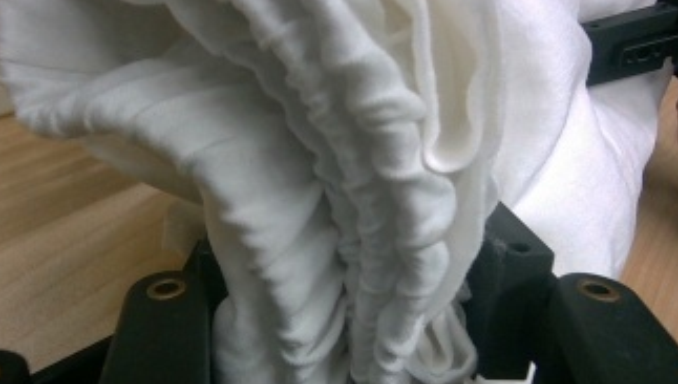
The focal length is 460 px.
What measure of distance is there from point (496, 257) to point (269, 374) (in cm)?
4.4

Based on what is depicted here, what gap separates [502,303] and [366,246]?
27mm

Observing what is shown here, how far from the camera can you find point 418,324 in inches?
2.82

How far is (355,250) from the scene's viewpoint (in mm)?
74

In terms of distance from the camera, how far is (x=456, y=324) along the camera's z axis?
0.082 metres

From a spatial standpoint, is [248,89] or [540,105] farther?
[540,105]

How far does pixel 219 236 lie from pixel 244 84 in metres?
0.025

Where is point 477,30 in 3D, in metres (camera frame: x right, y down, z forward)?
(0.019, -0.023, 0.065)

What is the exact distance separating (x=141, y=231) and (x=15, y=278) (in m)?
0.036

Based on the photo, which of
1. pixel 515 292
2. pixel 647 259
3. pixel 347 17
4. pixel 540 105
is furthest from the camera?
pixel 647 259

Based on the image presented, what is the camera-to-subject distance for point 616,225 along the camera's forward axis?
149mm

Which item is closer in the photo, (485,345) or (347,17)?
(347,17)

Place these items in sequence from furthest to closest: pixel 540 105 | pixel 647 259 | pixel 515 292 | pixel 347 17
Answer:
pixel 647 259, pixel 540 105, pixel 515 292, pixel 347 17

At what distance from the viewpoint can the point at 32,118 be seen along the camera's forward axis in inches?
2.64

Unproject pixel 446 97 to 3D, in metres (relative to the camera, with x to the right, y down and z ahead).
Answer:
(0.015, -0.013, 0.066)

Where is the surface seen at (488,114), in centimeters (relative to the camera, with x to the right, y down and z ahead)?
(2.2, -1.1, 6.8)

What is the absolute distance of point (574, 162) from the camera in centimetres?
13.0

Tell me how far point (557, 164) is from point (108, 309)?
129 millimetres

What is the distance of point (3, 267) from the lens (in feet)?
0.390

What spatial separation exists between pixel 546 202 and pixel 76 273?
0.129 m

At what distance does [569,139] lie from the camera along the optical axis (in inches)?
5.11

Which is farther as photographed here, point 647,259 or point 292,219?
point 647,259

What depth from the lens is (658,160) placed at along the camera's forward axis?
1.006ft
